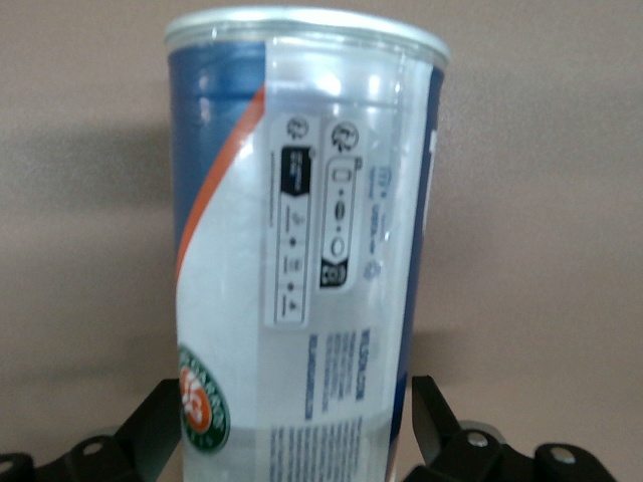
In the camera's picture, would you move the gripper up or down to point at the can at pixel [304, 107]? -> up
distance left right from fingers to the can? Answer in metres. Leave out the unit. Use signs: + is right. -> 0.006
